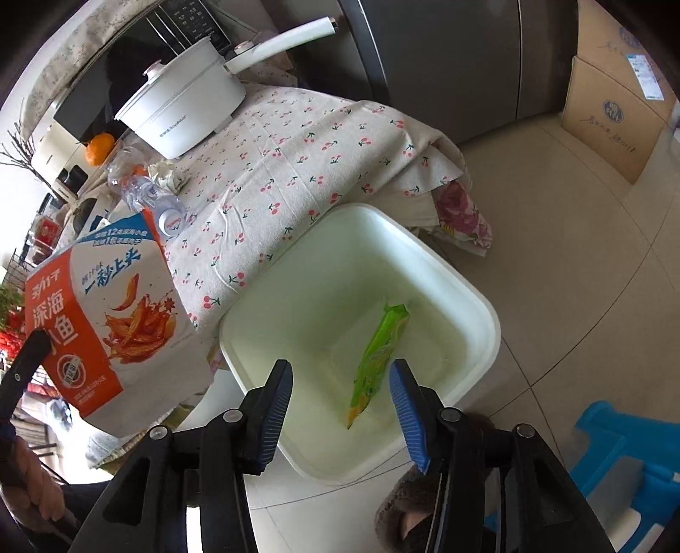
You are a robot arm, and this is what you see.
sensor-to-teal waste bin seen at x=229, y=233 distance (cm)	Can't see any teal waste bin.
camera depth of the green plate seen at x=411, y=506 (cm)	Not in frame.
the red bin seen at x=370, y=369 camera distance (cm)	Not in view.
